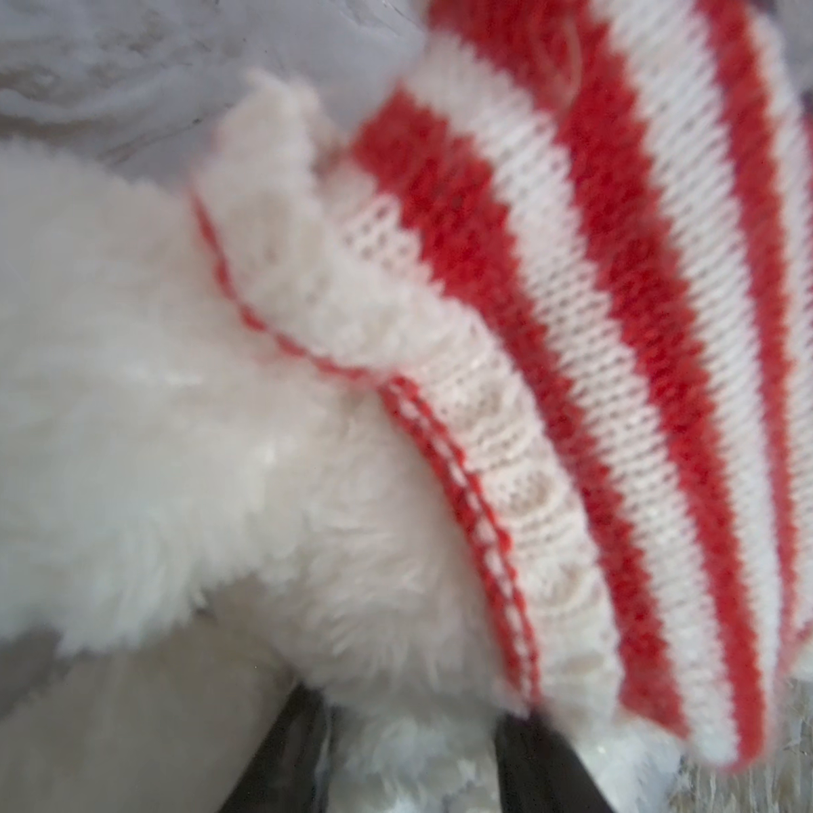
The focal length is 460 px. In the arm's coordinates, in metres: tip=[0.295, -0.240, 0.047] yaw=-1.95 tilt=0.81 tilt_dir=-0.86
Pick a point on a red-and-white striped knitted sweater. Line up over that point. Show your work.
Red-and-white striped knitted sweater: at (562, 255)
Going straight down, the gripper lands at: (408, 693)
Gap right in the picture: about -0.007 m (as if seen from straight overhead; perspective puts the point's pixel right of the landing spot)
Gap up in the picture: about 0.060 m
Picture right, in the arm's axes = (cos(yaw), sin(yaw)) = (cos(-1.95), sin(-1.95)) = (-0.370, -0.929)
Picture up, in the arm's axes = (-sin(yaw), cos(yaw)) = (0.929, -0.370)
Move = gap right * picture right + gap up * picture up = -0.007 * (-0.370, -0.929) + 0.060 * (0.929, -0.370) = (0.058, -0.016) m
Target = tip + move = (0.295, -0.240) + (0.058, -0.016) = (0.353, -0.256) m
Distance to move = sqrt(0.058^2 + (-0.016)^2) = 0.060 m
Already lined up (within 0.02 m)? 0.060 >= 0.02, so no
